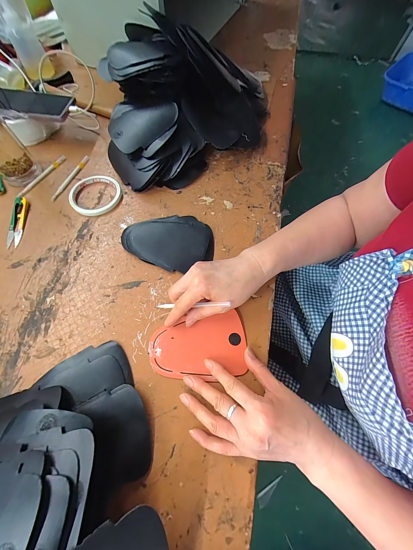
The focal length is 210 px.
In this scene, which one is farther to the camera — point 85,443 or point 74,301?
point 74,301

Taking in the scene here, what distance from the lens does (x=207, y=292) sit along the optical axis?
0.26 metres

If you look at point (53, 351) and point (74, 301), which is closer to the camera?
point (53, 351)

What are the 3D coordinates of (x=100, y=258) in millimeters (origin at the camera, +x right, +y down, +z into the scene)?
(-175, -27, 354)

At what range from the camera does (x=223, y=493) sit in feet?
0.79

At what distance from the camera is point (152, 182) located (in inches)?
15.68

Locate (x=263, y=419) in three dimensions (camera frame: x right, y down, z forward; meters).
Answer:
(0.059, 0.148, 0.219)

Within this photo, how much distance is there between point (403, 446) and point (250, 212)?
1.159ft

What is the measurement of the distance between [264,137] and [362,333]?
0.45 metres

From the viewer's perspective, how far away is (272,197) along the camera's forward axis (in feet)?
1.37

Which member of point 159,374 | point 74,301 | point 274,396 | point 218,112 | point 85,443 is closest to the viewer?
point 85,443

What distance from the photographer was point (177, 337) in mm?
305

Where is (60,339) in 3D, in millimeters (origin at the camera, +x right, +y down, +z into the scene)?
(-207, 91, 302)

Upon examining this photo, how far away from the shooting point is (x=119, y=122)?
1.300 feet

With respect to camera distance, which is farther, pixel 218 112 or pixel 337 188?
pixel 337 188

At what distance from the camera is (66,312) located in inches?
12.52

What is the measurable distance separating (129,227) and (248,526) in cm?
42.1

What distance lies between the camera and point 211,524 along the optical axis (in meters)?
0.23

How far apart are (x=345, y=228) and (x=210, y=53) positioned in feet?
1.32

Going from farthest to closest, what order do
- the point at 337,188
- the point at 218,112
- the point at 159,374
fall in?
the point at 337,188 > the point at 218,112 > the point at 159,374

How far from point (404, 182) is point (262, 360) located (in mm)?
266

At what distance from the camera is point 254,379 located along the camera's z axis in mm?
288

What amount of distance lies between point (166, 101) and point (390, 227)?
0.44 meters
